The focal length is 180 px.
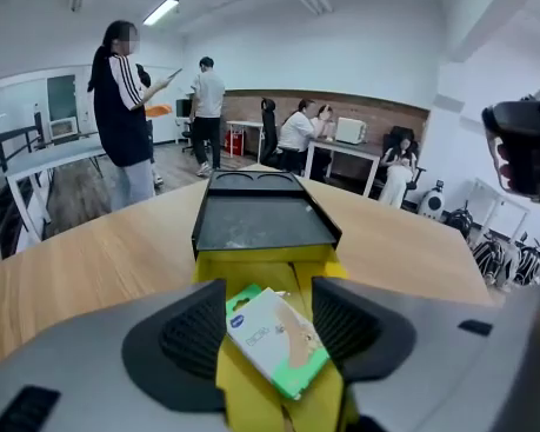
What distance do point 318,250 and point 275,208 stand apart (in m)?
0.104

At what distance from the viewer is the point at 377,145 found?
221.2cm

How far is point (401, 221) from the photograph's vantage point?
1.432 ft

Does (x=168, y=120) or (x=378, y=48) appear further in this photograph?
(x=168, y=120)

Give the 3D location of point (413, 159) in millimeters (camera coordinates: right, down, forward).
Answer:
(1861, -678, 1869)

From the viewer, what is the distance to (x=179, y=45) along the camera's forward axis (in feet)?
9.675

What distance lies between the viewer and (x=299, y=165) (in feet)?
6.535

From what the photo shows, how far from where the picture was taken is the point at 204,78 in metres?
1.720

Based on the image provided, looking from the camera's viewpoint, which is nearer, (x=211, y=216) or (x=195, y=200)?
(x=211, y=216)

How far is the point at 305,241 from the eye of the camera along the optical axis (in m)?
0.242

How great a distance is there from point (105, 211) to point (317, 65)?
3.503 meters

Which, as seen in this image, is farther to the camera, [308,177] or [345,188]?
[345,188]

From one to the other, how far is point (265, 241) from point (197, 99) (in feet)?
7.843

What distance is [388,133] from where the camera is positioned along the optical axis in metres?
2.182

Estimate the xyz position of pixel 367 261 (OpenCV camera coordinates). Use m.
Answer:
(0.180, 0.088, 0.307)

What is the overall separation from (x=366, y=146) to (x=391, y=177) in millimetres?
492

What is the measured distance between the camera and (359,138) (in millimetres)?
1782

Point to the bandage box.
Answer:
(279, 339)
